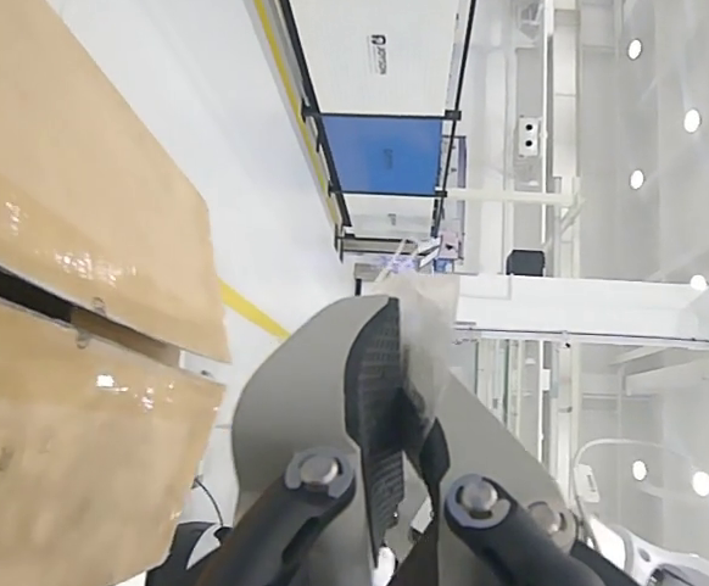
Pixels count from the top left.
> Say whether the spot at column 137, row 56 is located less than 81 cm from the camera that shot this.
no
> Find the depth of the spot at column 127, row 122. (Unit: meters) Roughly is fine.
0.30 m.
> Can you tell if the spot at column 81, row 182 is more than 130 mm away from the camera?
yes
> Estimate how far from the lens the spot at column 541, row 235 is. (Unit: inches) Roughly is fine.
Roughly 274 in.
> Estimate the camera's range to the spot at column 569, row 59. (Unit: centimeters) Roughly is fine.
That's 719 cm.
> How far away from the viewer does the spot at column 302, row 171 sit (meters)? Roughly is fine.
4.40 m from the camera.
